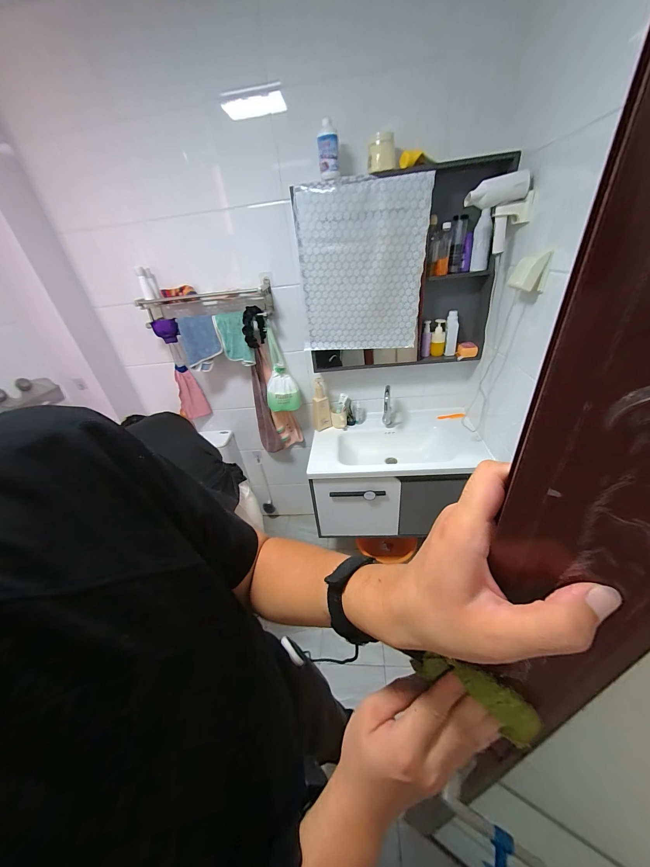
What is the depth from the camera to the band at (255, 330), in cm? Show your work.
Edges: (255, 305), (255, 350)
True span parallel to the image plane ~ 19.8 cm
Span in the image = 350 - 305 = 45 px
Focal length ~ 290 px
Depth = focal length * true span / span in the image = 290 * 19.8 / 45 = 127.6 cm
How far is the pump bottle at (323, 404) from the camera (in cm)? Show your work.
Edges: (317, 376), (323, 430)
True span parallel to the image plane ~ 27.7 cm
Span in the image = sqrt((323 - 317)**2 + (430 - 376)**2) = 54 px
Depth = focal length * true span / span in the image = 290 * 27.7 / 54 = 148.8 cm
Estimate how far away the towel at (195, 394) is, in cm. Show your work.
Edges: (176, 367), (193, 421)
True span parallel to the image plane ~ 30.2 cm
Span in the image = sqrt((193 - 176)**2 + (421 - 367)**2) = 57 px
Depth = focal length * true span / span in the image = 290 * 30.2 / 57 = 153.6 cm
